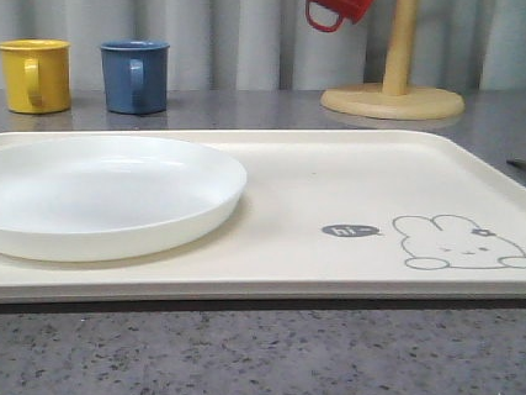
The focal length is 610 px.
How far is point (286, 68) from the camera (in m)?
0.821
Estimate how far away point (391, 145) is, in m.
0.502
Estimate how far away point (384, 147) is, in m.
0.501
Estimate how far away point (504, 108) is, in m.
0.778
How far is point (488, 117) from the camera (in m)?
0.779
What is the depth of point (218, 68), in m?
0.819
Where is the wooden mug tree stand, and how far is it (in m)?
(394, 99), 0.662 m
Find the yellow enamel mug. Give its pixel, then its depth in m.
(36, 72), 0.602 m
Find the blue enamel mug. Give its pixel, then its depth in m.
(134, 78), 0.605 m
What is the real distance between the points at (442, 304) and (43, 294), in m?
0.177
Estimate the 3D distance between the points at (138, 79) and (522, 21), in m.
0.491
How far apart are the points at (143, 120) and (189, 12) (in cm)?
18.6
